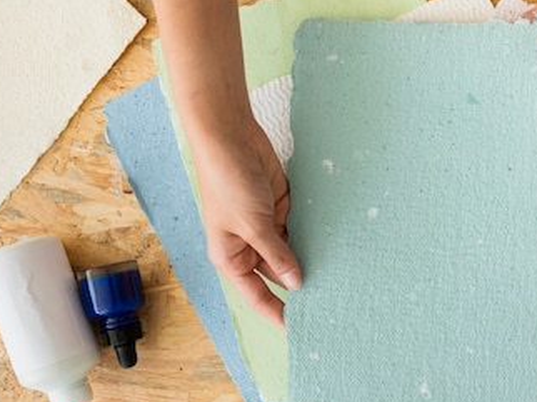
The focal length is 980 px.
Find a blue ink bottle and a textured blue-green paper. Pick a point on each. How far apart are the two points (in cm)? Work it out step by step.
Blue ink bottle: at (115, 306), depth ≈ 65.8 cm
Textured blue-green paper: at (431, 224), depth ≈ 66.2 cm
Gap across the image ≈ 21.9 cm
Depth gap = 66.2 - 65.8 = 0.4 cm
Distance = √(gap across the image² + depth gap²) = √(21.9² + 0.4²) = 21.9 cm
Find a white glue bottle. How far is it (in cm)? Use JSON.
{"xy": [44, 324], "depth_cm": 64.5}
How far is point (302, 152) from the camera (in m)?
0.667
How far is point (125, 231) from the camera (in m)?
0.689
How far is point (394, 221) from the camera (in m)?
0.662
